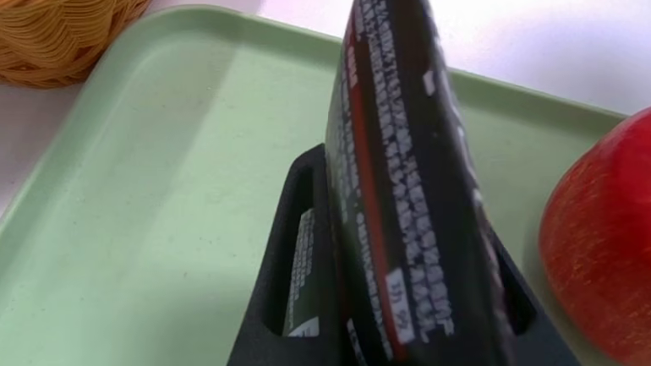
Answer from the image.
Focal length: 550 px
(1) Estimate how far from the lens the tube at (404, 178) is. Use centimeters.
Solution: 6.7 centimeters
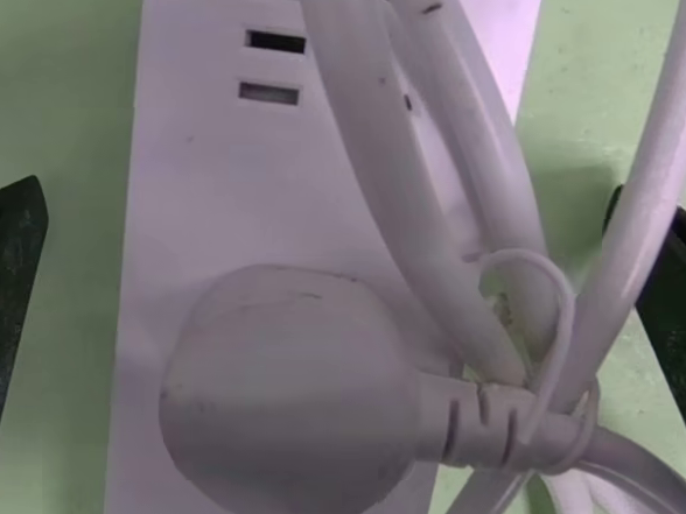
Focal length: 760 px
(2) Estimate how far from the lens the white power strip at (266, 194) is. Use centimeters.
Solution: 9.9 centimeters
